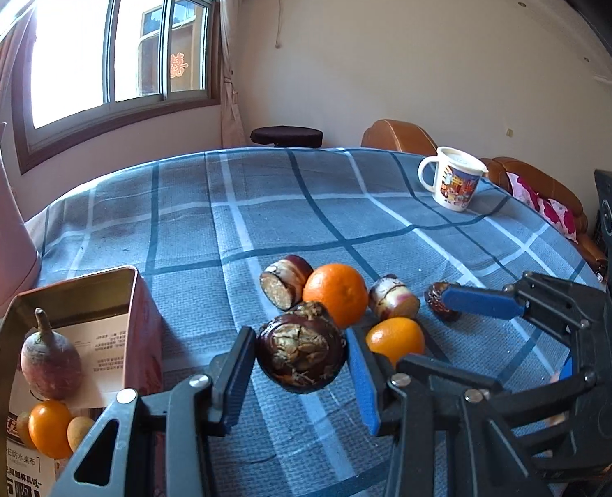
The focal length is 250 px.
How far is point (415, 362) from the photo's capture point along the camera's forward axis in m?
0.100

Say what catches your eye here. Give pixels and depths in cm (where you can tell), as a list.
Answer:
- small orange (47,427)
- open tin (61,287)
- bench (286,135): 184.0 cm

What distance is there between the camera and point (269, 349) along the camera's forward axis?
0.105 meters

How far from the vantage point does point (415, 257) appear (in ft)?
0.866

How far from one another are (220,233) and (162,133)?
5.055 ft

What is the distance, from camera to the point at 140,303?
0.131 meters

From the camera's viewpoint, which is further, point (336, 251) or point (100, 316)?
point (336, 251)

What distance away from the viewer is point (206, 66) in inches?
63.23

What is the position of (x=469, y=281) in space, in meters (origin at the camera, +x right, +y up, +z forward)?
(0.175, -0.031, 0.227)

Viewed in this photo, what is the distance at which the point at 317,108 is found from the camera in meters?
2.168

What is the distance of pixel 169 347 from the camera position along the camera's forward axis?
14.9cm

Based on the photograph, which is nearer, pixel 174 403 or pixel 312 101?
pixel 174 403

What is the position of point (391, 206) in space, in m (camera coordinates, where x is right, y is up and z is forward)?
(0.132, 0.066, 0.367)

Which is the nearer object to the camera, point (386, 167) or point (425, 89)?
point (386, 167)

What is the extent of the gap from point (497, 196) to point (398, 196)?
229mm

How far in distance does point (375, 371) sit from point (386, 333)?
67 mm

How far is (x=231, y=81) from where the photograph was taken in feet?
6.142

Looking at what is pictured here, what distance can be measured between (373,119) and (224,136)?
1420 millimetres
